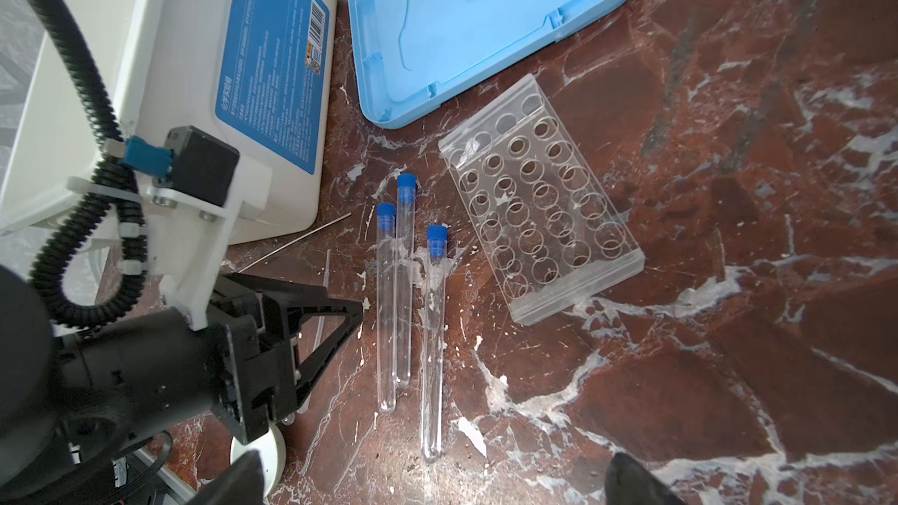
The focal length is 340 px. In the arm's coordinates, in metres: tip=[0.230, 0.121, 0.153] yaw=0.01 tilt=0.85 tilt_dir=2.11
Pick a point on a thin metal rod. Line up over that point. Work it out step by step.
Thin metal rod: at (342, 218)
Spot straight below the gripper: (542, 405)
Offset right in the image ≈ -0.175 m
Offset up in the image ≈ 0.153 m
Image right, in the arm's axes = (cos(yaw), sin(yaw)) = (cos(0.01), sin(0.01)) = (1.000, 0.010)
Image up, in the arm's axes = (-sin(yaw), cos(yaw)) = (-0.010, 1.000)
Move = offset right × image right + offset up × image up = -0.175 × (1.000, 0.010) + 0.153 × (-0.010, 1.000) = (-0.177, 0.151) m
New position = tip + move = (0.230, 0.121) + (-0.177, 0.151) = (0.053, 0.272) m
Distance to move = √((-0.177)² + 0.151²) = 0.233 m
Lined up to begin with (within 0.02 m)? 0.233 ≥ 0.02, so no
